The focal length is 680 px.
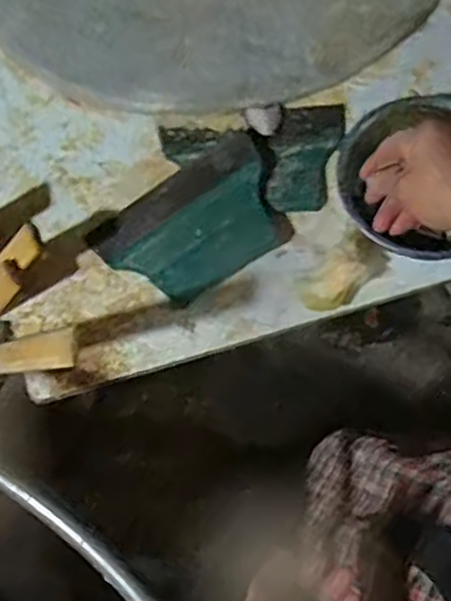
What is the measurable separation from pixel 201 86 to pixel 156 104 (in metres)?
0.052

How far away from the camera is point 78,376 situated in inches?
26.23

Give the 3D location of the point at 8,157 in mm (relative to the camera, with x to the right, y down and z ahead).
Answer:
(-239, -156, 746)

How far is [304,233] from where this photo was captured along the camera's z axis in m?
0.718

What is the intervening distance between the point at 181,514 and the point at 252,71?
1.952ft

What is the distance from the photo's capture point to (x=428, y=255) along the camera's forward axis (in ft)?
2.081

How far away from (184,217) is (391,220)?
8.60 inches

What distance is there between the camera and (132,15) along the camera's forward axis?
2.509ft

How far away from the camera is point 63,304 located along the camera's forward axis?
2.251 feet

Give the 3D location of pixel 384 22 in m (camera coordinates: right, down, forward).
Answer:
(0.174, -0.307, 0.775)

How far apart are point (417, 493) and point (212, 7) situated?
0.559 m

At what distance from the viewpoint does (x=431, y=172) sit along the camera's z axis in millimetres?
507

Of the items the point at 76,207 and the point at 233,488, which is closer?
the point at 76,207

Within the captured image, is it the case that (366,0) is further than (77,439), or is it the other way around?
(77,439)

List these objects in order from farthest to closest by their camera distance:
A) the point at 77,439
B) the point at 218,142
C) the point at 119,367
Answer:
the point at 77,439, the point at 218,142, the point at 119,367

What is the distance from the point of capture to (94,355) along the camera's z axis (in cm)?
66.8

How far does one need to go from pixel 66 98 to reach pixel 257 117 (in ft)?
0.704

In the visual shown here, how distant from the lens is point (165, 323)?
68.7 cm

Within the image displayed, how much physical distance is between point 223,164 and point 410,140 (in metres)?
0.241

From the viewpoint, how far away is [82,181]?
73.6 cm

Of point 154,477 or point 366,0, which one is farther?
point 154,477

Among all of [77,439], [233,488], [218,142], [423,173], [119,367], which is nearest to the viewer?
[423,173]

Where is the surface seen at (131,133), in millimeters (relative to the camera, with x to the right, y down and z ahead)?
(-104, -182, 750)
